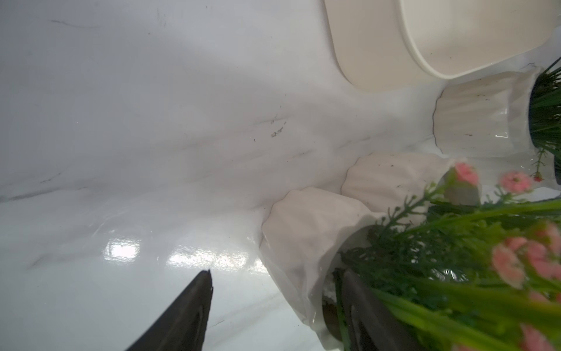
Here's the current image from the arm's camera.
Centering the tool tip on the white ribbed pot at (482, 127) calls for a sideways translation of 23 centimeters to the right.
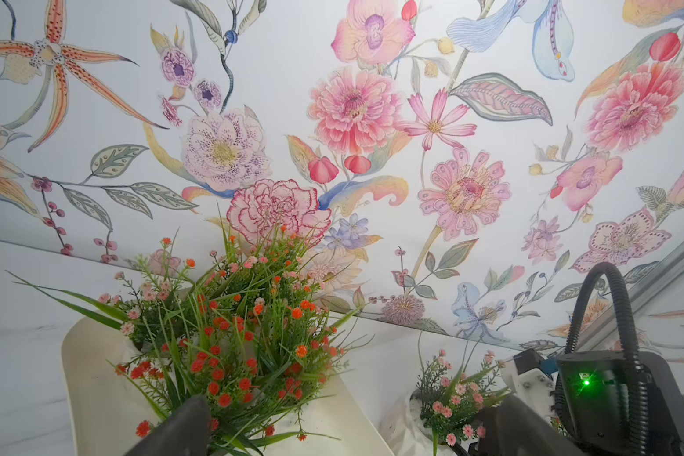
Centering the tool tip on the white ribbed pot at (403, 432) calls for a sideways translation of 6 centimeters to the right.
